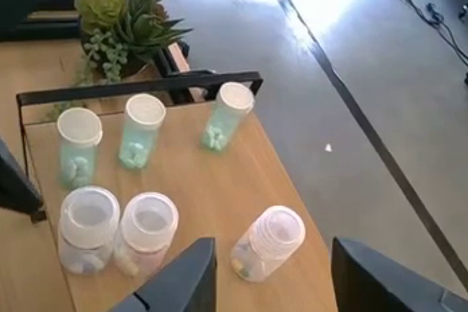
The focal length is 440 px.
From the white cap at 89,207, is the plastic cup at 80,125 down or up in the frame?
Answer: up
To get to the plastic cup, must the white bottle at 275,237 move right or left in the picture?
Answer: left
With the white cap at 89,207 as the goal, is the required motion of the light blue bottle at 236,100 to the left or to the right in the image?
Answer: left
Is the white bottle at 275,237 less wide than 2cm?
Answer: No.
